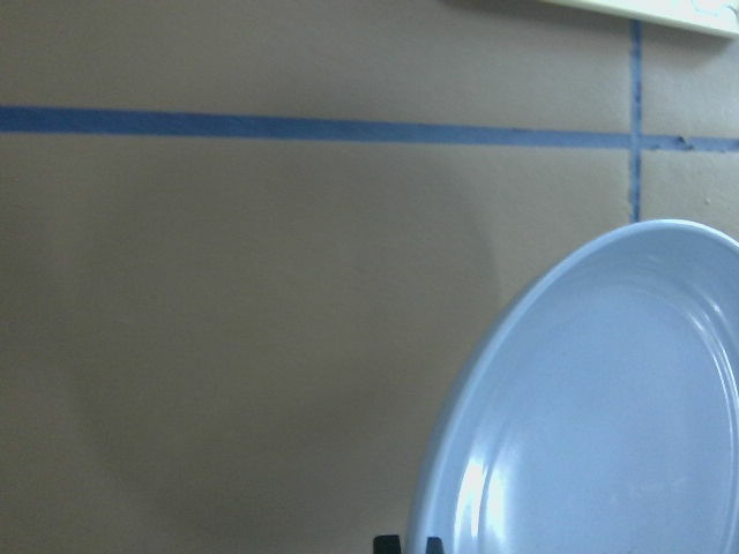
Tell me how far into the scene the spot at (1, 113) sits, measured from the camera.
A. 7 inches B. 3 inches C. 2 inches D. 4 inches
A
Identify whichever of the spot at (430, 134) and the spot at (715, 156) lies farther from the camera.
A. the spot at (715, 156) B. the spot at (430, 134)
A
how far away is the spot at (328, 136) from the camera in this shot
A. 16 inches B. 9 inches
B
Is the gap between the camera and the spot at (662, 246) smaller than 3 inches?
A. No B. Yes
A
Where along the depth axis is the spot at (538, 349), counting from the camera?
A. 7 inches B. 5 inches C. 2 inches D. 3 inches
A
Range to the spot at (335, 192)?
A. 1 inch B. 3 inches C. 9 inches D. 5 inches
C
